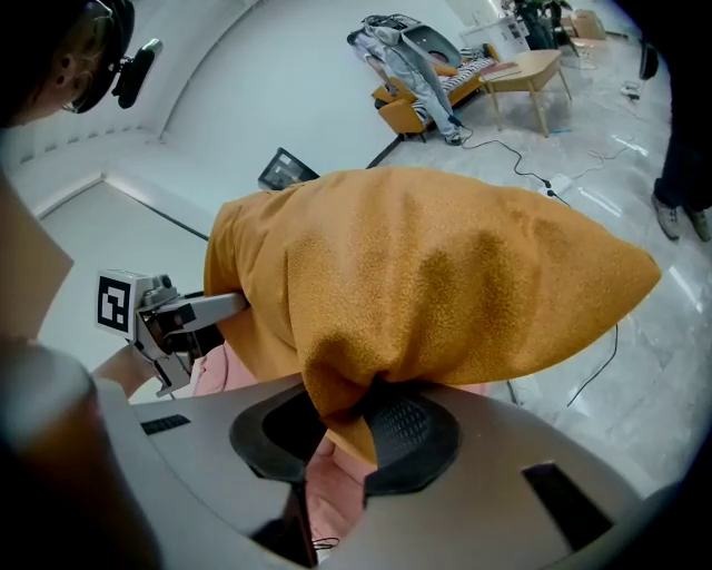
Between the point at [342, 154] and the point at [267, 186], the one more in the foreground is the point at [267, 186].
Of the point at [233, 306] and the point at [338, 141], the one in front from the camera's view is the point at [233, 306].
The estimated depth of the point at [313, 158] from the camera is 1.80 meters.
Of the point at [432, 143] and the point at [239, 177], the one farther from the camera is the point at [239, 177].
